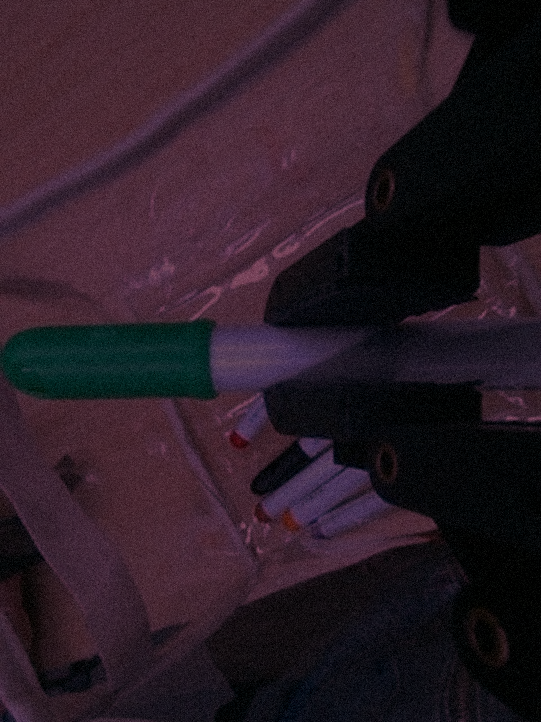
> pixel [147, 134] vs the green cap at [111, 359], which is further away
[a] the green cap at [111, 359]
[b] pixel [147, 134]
[b] pixel [147, 134]
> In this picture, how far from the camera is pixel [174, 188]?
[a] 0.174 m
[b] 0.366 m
[b] 0.366 m
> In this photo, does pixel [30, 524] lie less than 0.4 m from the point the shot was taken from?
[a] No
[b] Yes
[b] Yes
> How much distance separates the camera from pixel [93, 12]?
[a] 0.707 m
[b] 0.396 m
[b] 0.396 m
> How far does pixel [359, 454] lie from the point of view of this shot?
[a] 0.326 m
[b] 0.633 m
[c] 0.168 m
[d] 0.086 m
[d] 0.086 m
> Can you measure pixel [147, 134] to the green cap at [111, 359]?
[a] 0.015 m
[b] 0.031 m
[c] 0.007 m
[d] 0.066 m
[d] 0.066 m
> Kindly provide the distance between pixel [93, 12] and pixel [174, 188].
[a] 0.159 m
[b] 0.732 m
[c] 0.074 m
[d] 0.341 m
[a] 0.159 m
